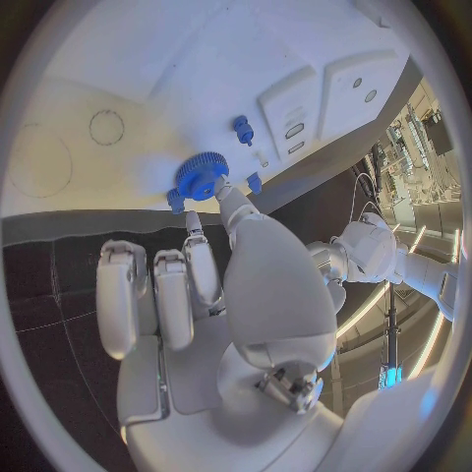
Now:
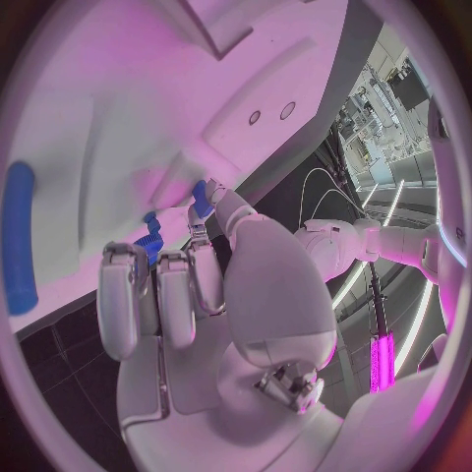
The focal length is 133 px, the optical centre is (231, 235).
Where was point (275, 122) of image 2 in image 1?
[359, 101]
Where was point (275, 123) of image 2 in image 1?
[359, 102]
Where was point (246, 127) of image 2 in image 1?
[348, 87]
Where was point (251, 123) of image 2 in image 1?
[351, 87]
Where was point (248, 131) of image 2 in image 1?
[347, 93]
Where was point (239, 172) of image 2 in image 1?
[315, 138]
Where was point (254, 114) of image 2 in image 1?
[357, 80]
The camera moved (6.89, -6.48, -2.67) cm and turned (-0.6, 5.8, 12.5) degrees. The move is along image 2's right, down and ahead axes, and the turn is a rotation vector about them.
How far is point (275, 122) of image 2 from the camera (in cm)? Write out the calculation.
Same point in image 1: (359, 101)
Lens distortion: too large to triangulate
Depth ≈ 12.3 cm
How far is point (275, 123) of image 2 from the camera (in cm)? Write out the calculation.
Same point in image 1: (359, 102)
Lens distortion: too large to triangulate
Depth ≈ 12.5 cm
